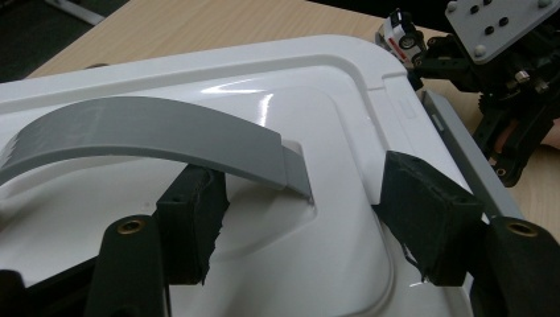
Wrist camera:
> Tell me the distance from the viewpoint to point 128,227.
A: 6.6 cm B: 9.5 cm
A: 6.6 cm
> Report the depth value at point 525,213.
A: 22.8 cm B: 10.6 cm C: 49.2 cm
A: 22.8 cm
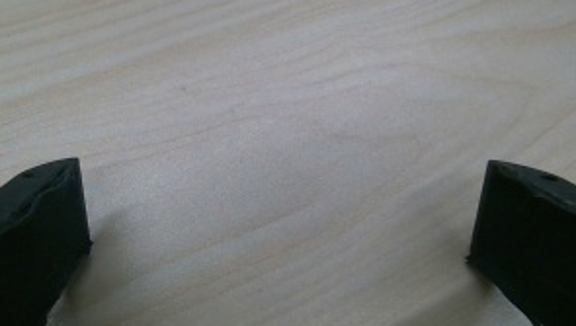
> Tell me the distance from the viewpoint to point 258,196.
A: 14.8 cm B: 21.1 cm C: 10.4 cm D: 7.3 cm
C: 10.4 cm
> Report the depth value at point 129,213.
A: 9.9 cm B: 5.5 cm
A: 9.9 cm
